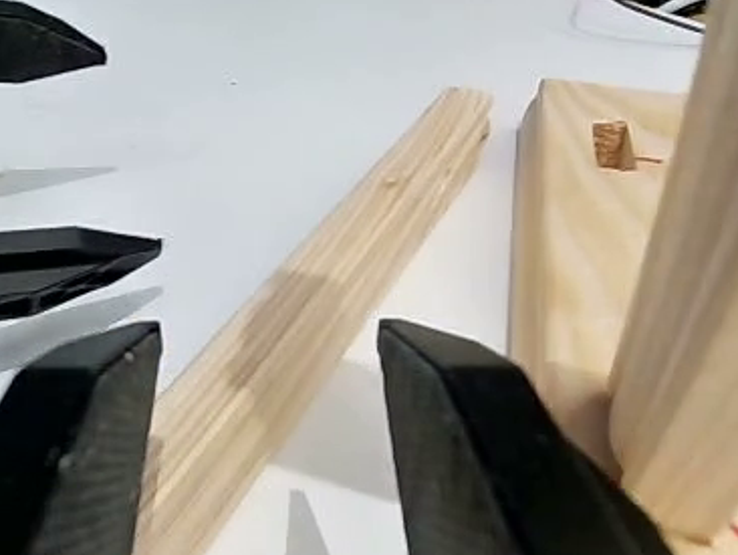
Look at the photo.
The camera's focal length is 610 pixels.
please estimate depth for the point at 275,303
15.7 centimeters, roughly.
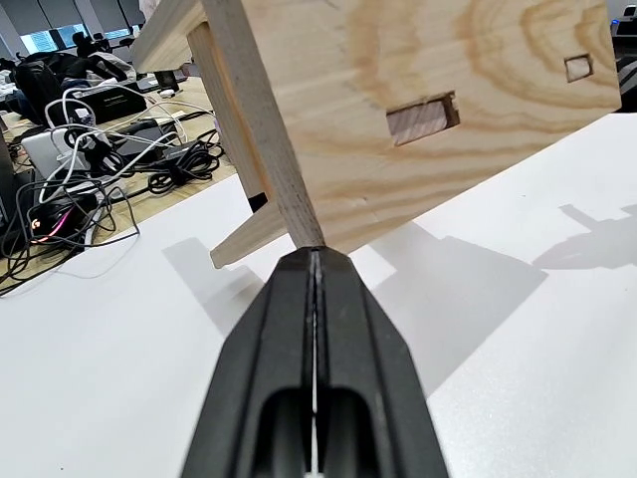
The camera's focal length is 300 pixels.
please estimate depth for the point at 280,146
10.0 centimeters, roughly.
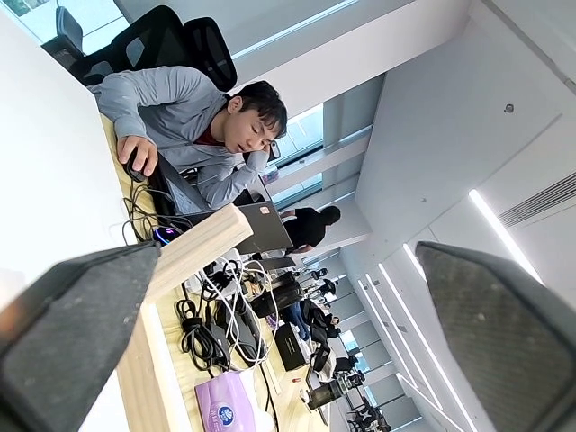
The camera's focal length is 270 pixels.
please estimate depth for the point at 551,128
168.8 centimeters, roughly.
